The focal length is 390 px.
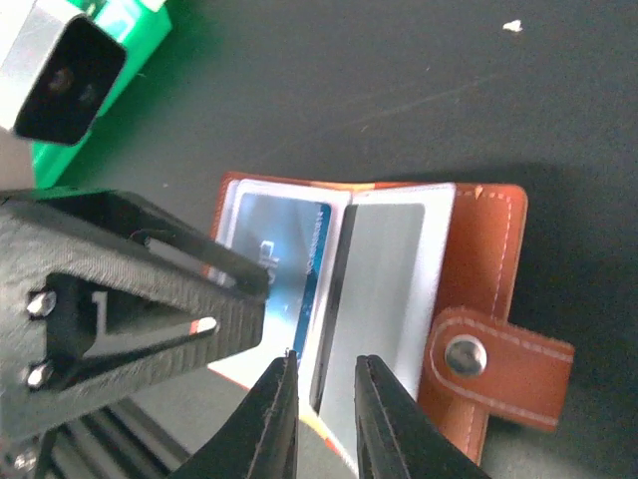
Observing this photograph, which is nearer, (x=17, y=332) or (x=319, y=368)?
(x=17, y=332)

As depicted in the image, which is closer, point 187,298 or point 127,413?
point 187,298

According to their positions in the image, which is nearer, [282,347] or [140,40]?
[282,347]

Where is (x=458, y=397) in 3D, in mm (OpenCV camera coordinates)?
(36, 39, 98)

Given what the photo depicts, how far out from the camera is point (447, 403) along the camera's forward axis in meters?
0.10

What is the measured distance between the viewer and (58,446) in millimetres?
287

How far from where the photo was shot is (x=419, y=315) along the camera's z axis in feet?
0.36

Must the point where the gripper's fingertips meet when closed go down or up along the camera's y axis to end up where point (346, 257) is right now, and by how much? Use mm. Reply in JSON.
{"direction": "up", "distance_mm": 27}

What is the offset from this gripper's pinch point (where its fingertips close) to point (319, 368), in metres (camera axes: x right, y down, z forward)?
(-0.001, 0.018, 0.060)

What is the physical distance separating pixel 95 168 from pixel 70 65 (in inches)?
8.83

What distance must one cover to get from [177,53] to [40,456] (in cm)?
31.0

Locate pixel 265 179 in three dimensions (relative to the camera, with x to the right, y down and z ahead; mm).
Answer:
(-25, -31, 197)

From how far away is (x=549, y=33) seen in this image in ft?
0.44

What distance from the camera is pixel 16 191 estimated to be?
0.418 feet

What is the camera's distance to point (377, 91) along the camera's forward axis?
172 mm

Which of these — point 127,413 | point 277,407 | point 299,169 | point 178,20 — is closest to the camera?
point 277,407

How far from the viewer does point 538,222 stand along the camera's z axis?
0.420 feet

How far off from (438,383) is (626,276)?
66 mm

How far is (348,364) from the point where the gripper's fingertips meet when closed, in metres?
0.05

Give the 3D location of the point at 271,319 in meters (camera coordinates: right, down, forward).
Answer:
(-0.019, 0.035, 0.175)

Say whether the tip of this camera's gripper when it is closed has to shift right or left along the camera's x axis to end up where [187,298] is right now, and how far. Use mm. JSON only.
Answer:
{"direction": "left", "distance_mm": 42}

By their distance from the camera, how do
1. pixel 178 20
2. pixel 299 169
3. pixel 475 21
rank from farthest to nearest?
pixel 178 20 > pixel 299 169 > pixel 475 21

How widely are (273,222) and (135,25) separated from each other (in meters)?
0.17

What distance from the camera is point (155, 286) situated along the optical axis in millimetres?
115

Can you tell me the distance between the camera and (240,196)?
196 mm

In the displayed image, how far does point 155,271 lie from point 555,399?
0.11 metres
